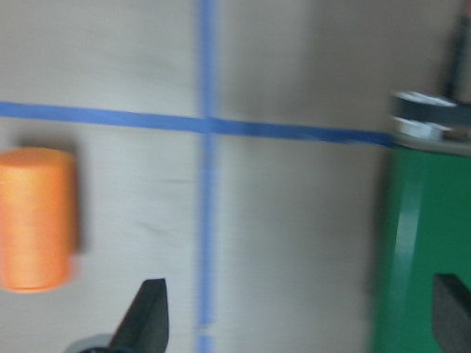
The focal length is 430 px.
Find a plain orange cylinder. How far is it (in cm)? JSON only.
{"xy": [30, 180], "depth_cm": 25.7}
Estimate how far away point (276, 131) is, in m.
0.290
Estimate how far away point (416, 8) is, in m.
0.277
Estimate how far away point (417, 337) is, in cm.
24.1
